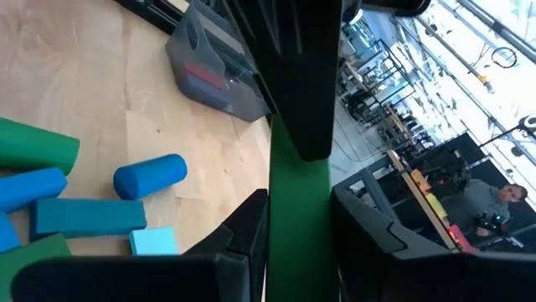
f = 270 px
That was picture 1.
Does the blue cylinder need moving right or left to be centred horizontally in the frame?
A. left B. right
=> B
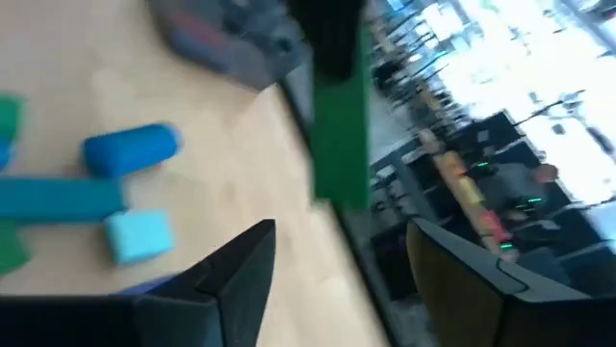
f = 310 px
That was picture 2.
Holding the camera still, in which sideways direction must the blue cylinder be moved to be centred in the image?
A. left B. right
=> B
